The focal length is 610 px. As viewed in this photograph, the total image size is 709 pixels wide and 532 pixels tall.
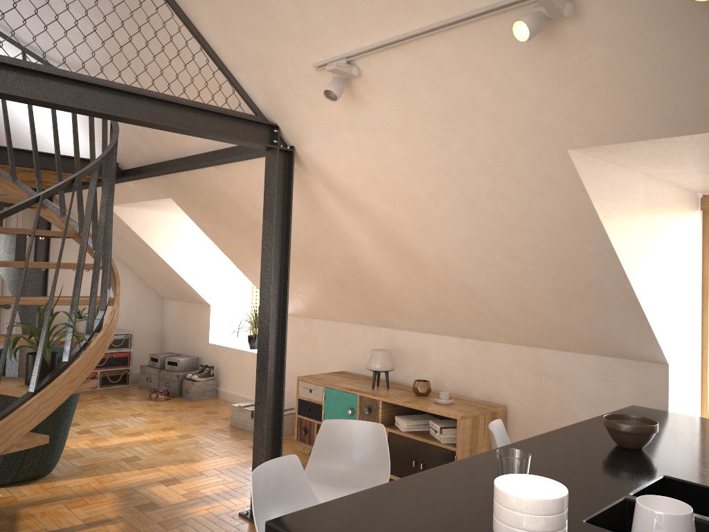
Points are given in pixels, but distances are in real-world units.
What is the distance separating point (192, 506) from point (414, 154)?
270 centimetres

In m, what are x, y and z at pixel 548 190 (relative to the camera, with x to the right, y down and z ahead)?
(1.00, -0.25, 3.15)

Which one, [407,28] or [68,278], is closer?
[407,28]

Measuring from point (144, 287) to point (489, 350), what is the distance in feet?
17.5

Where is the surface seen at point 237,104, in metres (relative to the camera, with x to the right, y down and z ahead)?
(-0.76, -0.88, 3.97)

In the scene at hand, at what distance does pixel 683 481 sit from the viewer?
210 cm

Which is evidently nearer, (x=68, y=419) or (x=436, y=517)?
(x=436, y=517)

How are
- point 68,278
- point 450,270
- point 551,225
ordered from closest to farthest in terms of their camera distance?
point 551,225 < point 450,270 < point 68,278

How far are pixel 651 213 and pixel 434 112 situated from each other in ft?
4.90

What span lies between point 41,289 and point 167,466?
11.9ft

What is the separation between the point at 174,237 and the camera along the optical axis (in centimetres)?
728

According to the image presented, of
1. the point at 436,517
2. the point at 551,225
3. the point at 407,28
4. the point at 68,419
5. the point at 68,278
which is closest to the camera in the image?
the point at 436,517

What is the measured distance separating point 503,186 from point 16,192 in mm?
3786

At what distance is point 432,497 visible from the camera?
6.09 feet

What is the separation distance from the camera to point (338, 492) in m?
2.68

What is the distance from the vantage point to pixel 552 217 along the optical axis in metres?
3.29

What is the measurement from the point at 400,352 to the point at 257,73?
2777 millimetres

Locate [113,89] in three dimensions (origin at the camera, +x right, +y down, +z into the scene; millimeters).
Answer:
(-1261, -788, 3205)

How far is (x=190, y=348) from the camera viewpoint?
25.9 feet

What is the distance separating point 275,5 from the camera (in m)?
3.13

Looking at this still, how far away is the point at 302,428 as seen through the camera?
531cm

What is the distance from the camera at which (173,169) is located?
497 centimetres

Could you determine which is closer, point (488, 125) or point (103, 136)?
point (488, 125)
